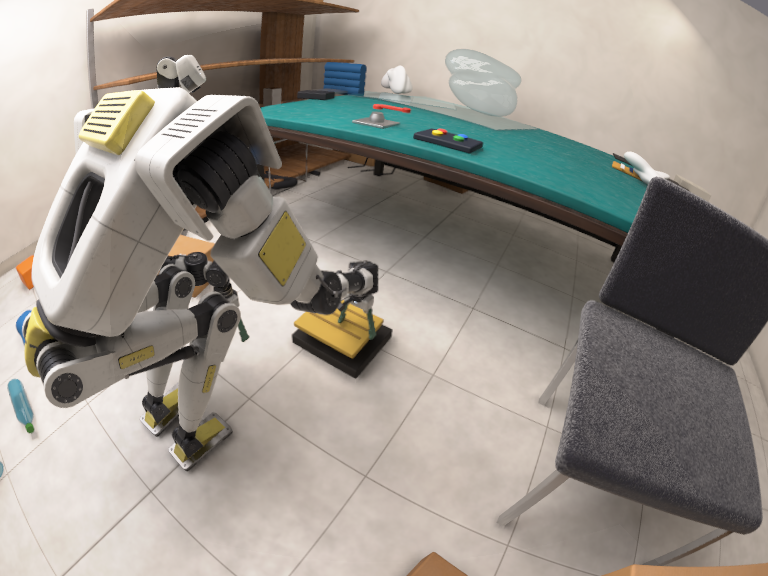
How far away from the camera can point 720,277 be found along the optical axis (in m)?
0.698

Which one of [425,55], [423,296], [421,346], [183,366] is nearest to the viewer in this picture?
[183,366]

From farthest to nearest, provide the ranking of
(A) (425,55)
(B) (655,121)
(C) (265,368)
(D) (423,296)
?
(A) (425,55) > (B) (655,121) > (D) (423,296) > (C) (265,368)

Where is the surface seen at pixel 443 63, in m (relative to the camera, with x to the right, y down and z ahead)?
(0.557, -2.103, 2.777)

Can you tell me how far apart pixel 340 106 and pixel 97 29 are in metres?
1.959

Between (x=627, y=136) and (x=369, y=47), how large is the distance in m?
2.628

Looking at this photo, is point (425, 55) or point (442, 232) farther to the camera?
point (425, 55)

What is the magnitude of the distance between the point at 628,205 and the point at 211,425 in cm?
167.8

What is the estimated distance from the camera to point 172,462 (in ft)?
2.949

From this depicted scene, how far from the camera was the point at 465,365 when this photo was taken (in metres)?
1.397

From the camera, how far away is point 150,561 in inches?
24.51

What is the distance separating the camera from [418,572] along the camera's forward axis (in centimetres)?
64.7

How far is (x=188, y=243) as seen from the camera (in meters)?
1.586

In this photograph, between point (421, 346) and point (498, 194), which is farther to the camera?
point (421, 346)

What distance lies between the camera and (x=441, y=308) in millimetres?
1675

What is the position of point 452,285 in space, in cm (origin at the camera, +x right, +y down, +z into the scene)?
(36.4, -1.3, 183.5)

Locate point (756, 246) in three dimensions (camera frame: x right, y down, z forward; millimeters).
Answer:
(1076, -120, 589)

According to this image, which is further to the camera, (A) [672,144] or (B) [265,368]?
(A) [672,144]

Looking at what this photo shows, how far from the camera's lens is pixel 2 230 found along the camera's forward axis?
4.384ft

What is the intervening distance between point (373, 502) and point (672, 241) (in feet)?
3.834

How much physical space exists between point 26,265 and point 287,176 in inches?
82.38

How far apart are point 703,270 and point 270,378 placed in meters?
1.518

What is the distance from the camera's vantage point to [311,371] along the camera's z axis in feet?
4.247
